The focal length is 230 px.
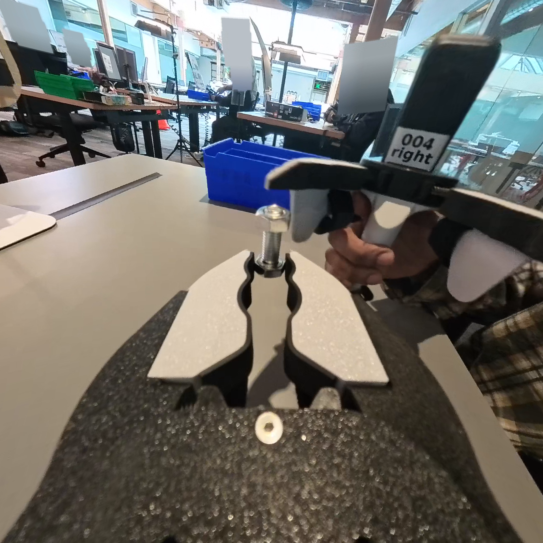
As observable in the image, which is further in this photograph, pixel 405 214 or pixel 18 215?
pixel 18 215

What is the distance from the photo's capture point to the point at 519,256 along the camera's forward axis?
113mm

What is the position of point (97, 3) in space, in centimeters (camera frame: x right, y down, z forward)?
(-371.6, -571.2, 485.6)

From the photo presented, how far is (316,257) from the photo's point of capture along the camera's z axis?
39.1cm

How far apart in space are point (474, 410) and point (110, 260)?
43.4 cm

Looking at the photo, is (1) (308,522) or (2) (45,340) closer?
(1) (308,522)

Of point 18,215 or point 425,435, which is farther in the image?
point 18,215

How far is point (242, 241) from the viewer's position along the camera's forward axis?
1.299 feet

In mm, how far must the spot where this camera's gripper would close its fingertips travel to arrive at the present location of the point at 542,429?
322

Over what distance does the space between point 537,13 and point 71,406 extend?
15.342 ft

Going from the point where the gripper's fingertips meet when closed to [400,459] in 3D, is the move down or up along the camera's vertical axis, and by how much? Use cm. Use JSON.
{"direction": "down", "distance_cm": 4.7}

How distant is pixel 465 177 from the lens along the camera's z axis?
3024 millimetres

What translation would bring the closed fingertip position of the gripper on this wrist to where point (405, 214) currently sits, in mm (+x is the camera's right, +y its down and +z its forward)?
(101, -33, 26)

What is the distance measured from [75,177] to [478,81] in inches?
26.21

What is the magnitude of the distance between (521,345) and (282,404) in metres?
0.265

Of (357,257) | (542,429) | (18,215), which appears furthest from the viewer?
(18,215)

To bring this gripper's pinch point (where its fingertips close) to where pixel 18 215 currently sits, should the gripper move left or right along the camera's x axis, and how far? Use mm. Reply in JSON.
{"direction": "left", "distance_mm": 378}

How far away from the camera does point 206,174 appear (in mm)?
481

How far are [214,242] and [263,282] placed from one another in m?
0.122

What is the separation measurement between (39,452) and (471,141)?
449.8cm

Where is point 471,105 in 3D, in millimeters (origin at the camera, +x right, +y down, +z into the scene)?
(139, -116, 159)

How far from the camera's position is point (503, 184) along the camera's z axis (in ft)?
7.846

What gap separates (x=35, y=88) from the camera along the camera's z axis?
1.802 m

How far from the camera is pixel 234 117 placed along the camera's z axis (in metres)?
2.843

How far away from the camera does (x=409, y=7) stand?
4.740m

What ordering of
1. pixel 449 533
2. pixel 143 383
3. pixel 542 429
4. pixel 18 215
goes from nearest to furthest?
pixel 449 533 → pixel 143 383 → pixel 542 429 → pixel 18 215

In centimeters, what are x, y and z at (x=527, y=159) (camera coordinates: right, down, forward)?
(252.1, -110.5, 224.0)
